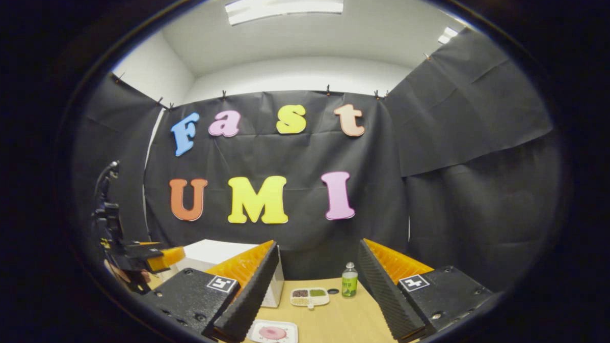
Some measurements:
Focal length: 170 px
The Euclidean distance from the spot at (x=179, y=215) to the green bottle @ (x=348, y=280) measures 104 centimeters.
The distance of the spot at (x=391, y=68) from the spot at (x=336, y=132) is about 166 centimeters.
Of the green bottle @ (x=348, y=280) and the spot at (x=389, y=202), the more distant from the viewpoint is the spot at (x=389, y=202).
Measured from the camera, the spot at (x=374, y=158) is 92 centimeters away.
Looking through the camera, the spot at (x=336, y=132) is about 96 centimeters away.
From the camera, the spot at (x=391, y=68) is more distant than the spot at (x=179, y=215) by 71 centimeters.
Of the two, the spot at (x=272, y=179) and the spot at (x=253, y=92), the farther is the spot at (x=253, y=92).
